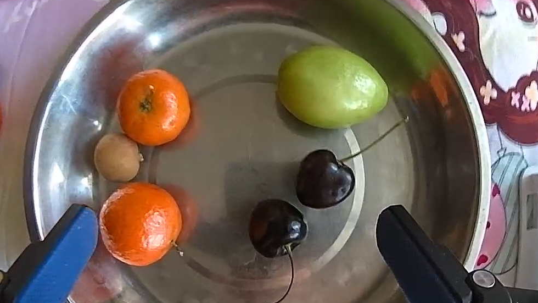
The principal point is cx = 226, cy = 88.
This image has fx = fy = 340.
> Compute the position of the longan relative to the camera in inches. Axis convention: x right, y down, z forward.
-2.3, 1.0, 6.3
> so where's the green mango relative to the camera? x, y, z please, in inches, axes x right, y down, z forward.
1.7, -0.4, 5.7
